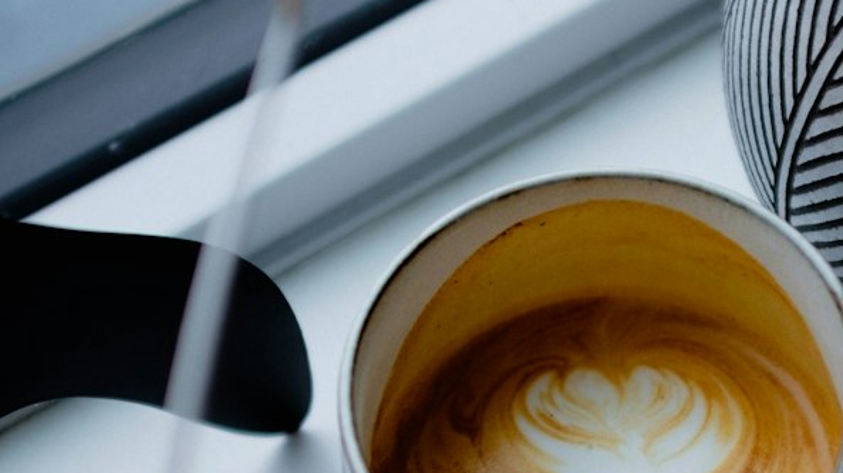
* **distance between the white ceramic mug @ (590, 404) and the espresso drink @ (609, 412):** 4 mm
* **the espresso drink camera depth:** 523 mm
